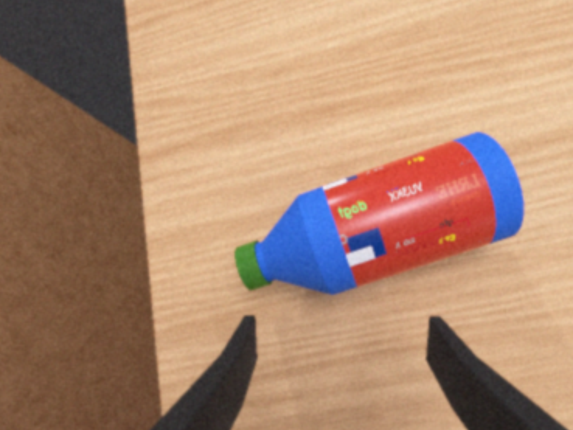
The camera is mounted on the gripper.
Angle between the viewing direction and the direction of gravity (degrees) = 19
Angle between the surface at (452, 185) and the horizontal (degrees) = 0
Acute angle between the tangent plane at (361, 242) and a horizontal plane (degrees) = 23
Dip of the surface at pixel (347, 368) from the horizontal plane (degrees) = 0
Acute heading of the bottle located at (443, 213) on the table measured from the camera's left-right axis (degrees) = 17
